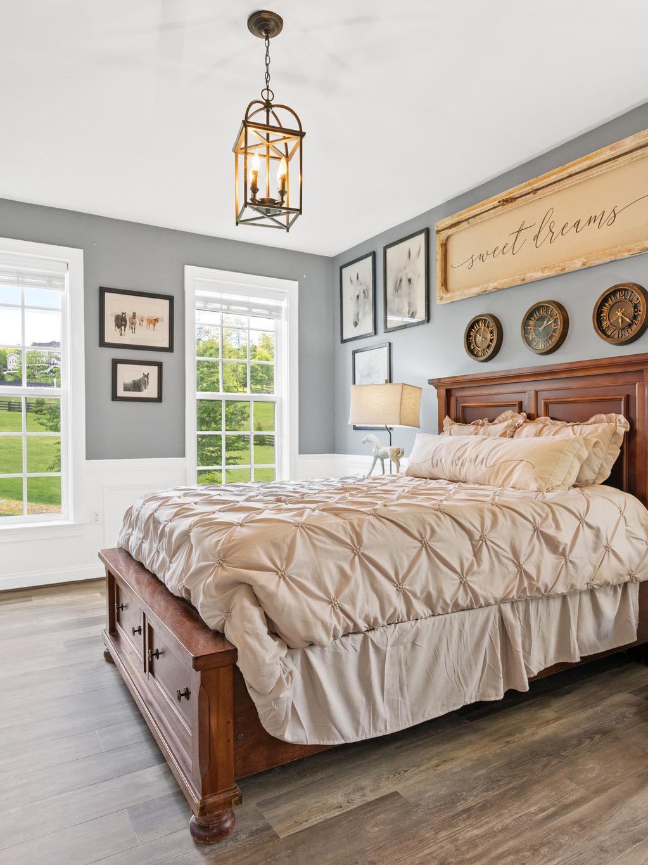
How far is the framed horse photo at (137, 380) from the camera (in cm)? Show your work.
Edges: (111, 381), (161, 381)
Actual size ≈ 39.1 cm
Size in pixels = 161 - 111 = 50 px
Focal length ≈ 580 px
Distance from the camera = focal length · actual size / size in pixels = 580 · 39.1 / 50 = 453.6 cm
